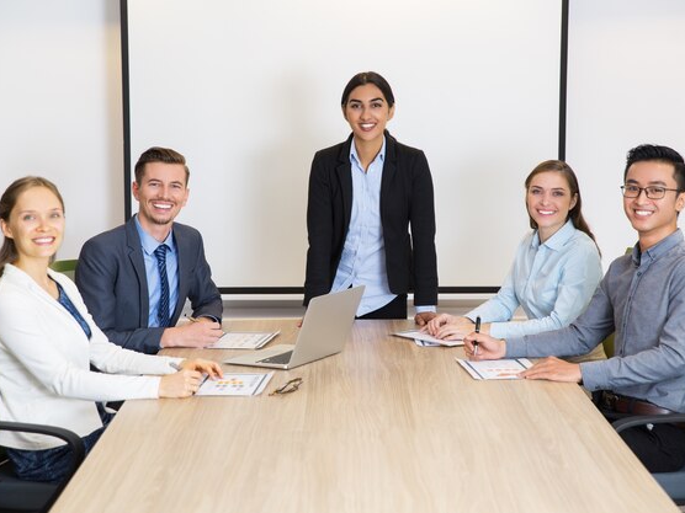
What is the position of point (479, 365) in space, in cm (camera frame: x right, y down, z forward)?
(41, 33, 241)

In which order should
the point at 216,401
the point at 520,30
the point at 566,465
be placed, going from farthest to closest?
the point at 520,30 > the point at 216,401 > the point at 566,465

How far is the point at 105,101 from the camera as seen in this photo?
3928mm

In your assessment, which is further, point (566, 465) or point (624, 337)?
point (624, 337)

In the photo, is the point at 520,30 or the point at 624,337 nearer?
the point at 624,337

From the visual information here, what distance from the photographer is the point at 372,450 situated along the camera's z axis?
67.1 inches

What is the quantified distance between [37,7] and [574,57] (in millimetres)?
2584

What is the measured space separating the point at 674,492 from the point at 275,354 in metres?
1.21

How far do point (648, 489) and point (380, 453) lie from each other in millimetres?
525

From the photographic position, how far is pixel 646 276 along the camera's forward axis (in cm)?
241

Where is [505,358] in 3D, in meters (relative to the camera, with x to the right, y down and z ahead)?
(0.51, 0.32, 2.53)

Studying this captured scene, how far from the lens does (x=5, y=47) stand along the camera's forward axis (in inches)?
153

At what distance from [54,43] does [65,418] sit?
2295mm

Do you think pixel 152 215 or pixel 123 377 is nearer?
pixel 123 377

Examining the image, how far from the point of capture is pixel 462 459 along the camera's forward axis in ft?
5.41

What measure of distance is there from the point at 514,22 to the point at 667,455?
235 cm

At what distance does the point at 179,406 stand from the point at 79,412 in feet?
1.32

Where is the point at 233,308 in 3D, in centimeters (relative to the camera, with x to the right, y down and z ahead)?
(-55, 26, 408)

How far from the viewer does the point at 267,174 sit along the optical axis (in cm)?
393

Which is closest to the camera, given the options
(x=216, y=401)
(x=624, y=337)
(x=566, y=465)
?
(x=566, y=465)

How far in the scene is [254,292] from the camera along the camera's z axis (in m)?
4.01

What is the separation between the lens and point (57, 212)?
94.1 inches

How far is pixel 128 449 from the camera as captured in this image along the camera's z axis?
1.71 m
